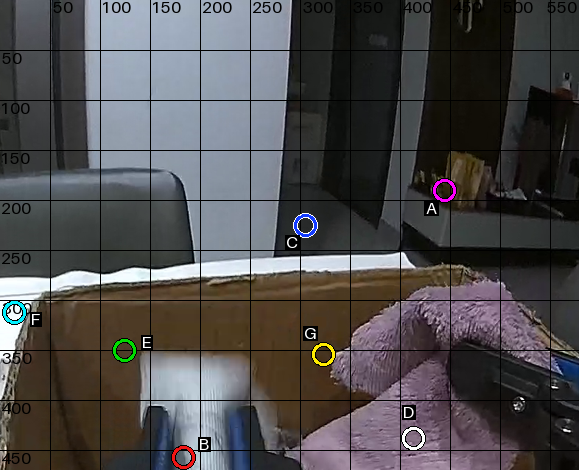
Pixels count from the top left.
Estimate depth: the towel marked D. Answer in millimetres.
156
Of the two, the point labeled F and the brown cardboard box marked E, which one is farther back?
point labeled F
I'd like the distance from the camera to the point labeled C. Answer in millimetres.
2879
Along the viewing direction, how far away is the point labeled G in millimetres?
237
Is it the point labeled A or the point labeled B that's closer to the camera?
point labeled B
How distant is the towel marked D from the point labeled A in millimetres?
2359
